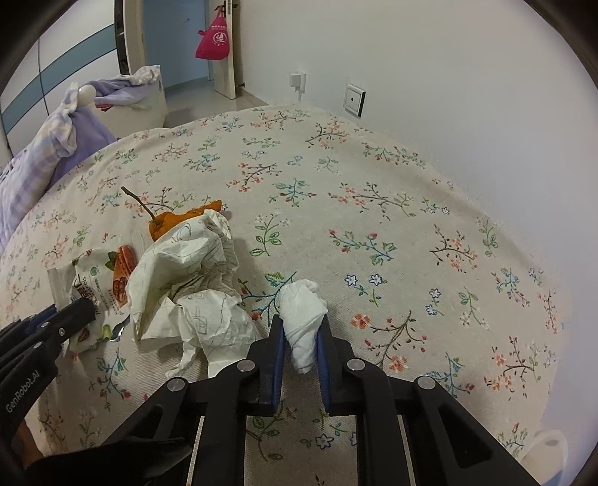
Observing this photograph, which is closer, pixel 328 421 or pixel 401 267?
pixel 328 421

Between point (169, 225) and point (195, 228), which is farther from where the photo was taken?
point (169, 225)

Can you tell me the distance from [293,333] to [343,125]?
321 mm

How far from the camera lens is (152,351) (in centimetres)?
11.2

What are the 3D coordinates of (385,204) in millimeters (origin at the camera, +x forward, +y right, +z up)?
(198, 79, 54)

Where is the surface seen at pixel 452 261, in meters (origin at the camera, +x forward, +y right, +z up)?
(0.162, 0.127, 0.001)

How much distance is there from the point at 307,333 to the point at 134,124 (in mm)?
874

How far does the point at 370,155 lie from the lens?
231 millimetres

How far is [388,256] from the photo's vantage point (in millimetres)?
164

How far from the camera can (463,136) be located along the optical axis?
312mm

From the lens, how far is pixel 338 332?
130mm

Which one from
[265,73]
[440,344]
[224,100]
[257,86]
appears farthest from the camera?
[224,100]

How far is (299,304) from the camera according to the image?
11.7 cm

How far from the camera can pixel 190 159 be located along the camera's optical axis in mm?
244

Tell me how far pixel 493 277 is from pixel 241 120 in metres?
0.385

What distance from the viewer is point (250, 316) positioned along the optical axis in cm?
13.5

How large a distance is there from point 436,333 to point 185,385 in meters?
0.143
